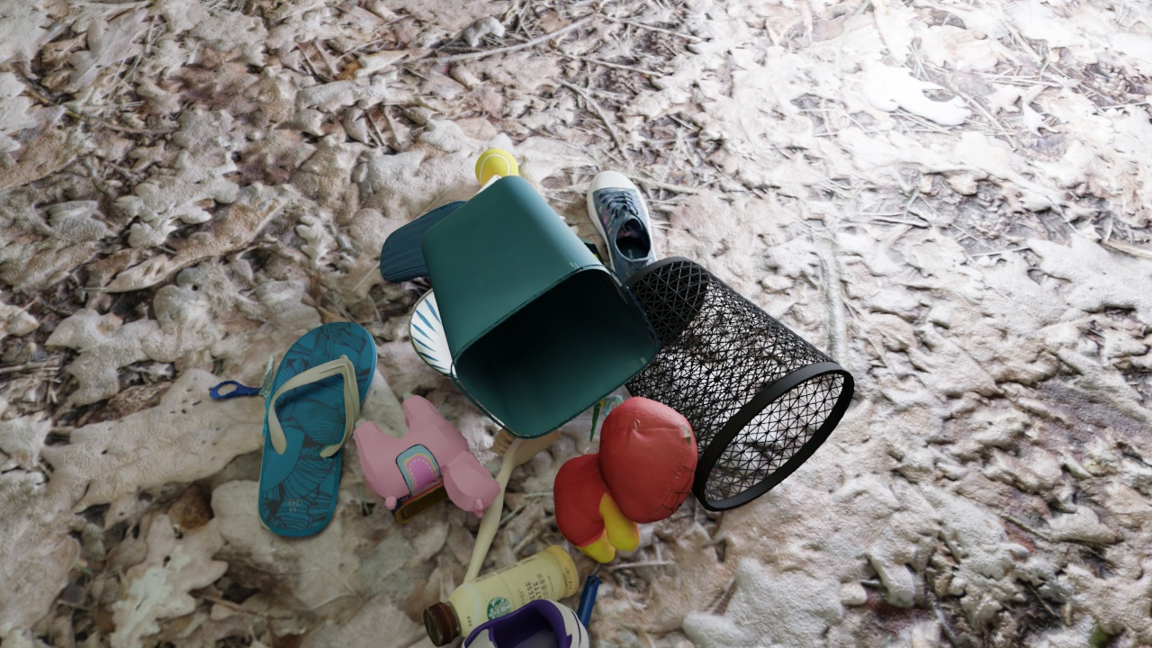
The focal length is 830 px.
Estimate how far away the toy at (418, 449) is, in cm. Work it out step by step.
Edge pixels: (402, 403), (483, 512)
Real size across the line of sight ≈ 14.8 cm
Size in the image = √((483 − 402)² + (512 − 403)²) = 136 px
Depth = focal length × real size / size in the image = 830 × 14.8 / 136 = 90.3 cm
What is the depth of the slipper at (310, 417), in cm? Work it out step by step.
Edge pixels: (339, 322), (276, 534)
Real size across the line of sight ≈ 26.5 cm
Size in the image = √((339 − 276)² + (534 − 322)²) = 221 px
Depth = focal length × real size / size in the image = 830 × 26.5 / 221 = 99.5 cm
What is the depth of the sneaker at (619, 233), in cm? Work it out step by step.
Edge pixels: (601, 172), (641, 269)
Real size across the line of sight ≈ 15.2 cm
Size in the image = √((641 − 601)² + (269 − 172)²) = 105 px
Depth = focal length × real size / size in the image = 830 × 15.2 / 105 = 120.2 cm
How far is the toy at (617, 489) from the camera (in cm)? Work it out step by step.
Edge pixels: (683, 415), (569, 542)
Real size across the line of sight ≈ 18.2 cm
Size in the image = √((683 − 569)² + (542 − 415)²) = 171 px
Depth = focal length × real size / size in the image = 830 × 18.2 / 171 = 88.3 cm
